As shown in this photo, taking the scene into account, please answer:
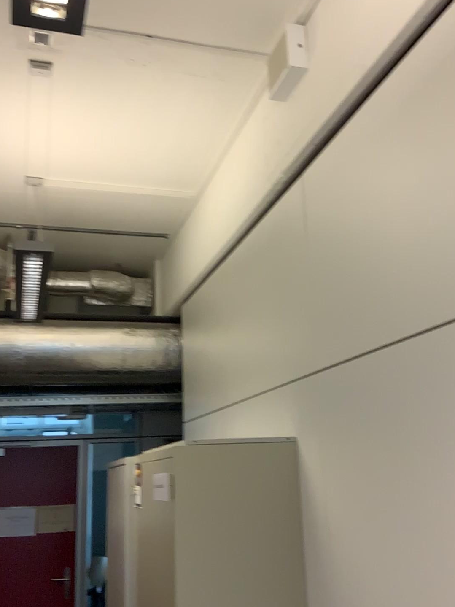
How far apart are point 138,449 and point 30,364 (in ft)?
3.27

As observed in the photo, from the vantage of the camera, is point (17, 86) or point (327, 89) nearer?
point (327, 89)

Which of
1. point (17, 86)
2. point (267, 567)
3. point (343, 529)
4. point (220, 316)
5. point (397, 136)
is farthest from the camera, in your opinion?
point (220, 316)

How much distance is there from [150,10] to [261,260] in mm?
1242

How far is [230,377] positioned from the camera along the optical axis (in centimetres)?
377

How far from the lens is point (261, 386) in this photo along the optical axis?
10.7 ft

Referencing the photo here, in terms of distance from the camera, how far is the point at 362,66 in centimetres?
226

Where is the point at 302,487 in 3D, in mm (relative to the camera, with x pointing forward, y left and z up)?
(2677, -297, -729)

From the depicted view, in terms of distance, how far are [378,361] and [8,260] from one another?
331cm

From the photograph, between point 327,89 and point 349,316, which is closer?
point 349,316

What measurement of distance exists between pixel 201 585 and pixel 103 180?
2.49 m

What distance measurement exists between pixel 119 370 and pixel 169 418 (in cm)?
52

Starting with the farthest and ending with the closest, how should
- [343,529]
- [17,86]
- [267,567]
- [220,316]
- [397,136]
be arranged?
[220,316] > [17,86] > [267,567] > [343,529] > [397,136]

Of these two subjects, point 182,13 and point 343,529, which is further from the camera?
point 182,13

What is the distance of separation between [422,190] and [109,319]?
3184 millimetres

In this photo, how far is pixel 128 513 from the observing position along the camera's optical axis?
3.82 meters

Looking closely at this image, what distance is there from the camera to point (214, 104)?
3.32 metres

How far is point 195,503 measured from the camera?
8.36ft

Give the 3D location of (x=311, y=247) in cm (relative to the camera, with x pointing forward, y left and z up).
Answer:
(272, -34, 23)

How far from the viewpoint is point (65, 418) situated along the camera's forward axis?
4758 mm

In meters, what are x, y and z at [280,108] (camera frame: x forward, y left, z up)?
(3.06, -0.24, 0.89)

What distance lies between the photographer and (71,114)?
3.35 meters

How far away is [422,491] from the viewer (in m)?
1.87
